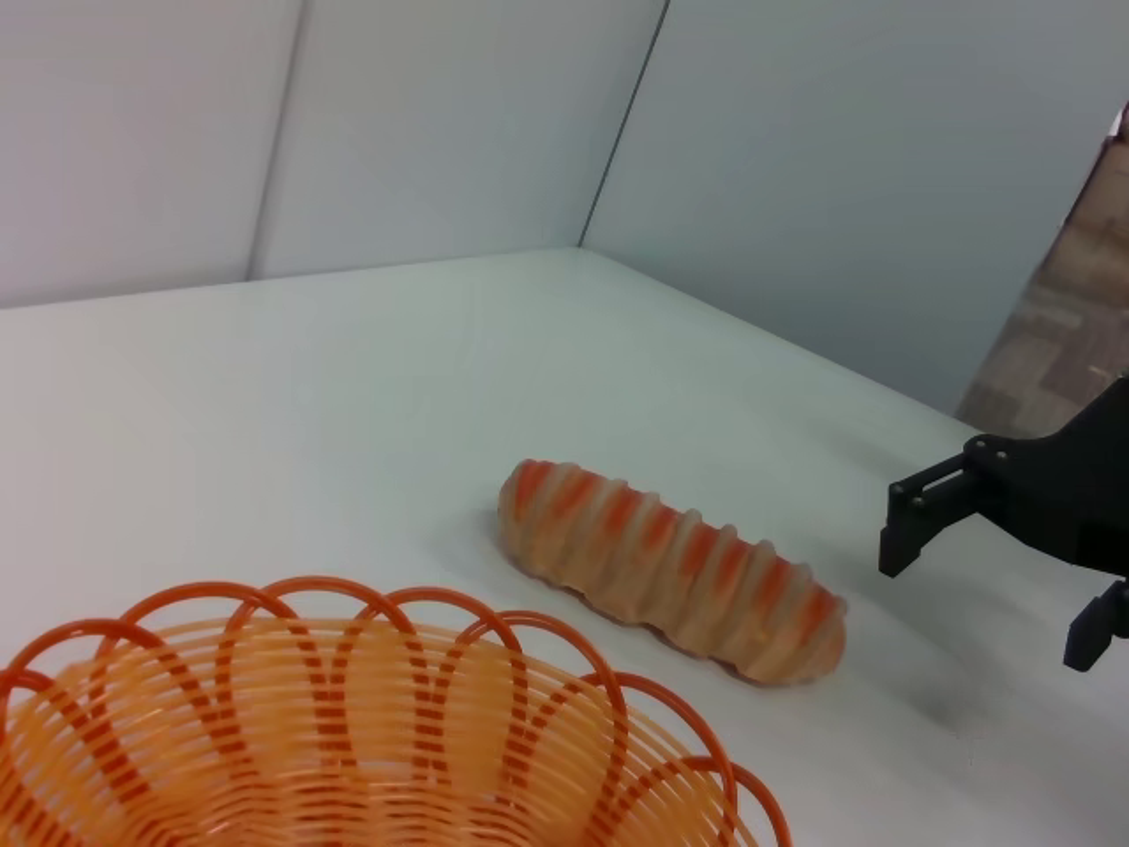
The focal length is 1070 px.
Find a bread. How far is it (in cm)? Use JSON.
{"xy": [671, 569], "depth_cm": 37.7}
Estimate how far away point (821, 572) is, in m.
0.49
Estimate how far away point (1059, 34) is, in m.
0.81
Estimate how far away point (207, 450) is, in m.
0.41
